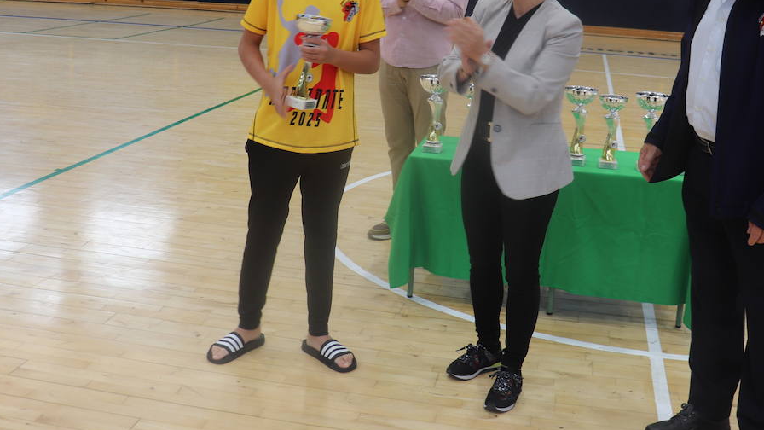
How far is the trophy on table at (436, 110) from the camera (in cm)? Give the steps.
Edges: (432, 73), (435, 152)
True span ≈ 34.4 cm
Span in the image = √((435 - 432)² + (152 - 73)²) = 79 px
Focal length ≈ 880 px
Distance = focal length · true span / span in the image = 880 · 34.4 / 79 = 383.2 cm
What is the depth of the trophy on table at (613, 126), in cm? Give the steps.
Edges: (615, 93), (602, 168)
True span ≈ 31.5 cm
Span in the image = √((615 - 602)² + (168 - 93)²) = 76 px
Distance = focal length · true span / span in the image = 880 · 31.5 / 76 = 364.7 cm
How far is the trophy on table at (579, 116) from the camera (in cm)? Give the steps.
Edges: (583, 85), (576, 165)
True span ≈ 33.8 cm
Span in the image = √((583 - 576)² + (165 - 85)²) = 80 px
Distance = focal length · true span / span in the image = 880 · 33.8 / 80 = 371.8 cm
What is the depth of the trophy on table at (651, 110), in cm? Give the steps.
Edges: (650, 91), (650, 130)
True span ≈ 16.3 cm
Span in the image = 130 - 91 = 39 px
Distance = focal length · true span / span in the image = 880 · 16.3 / 39 = 367.8 cm
